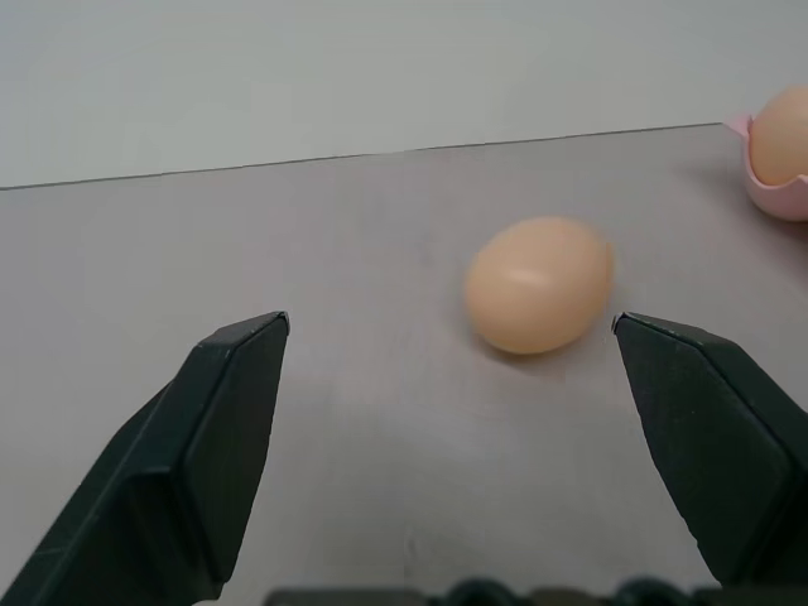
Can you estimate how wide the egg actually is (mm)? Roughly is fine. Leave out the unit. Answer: 43
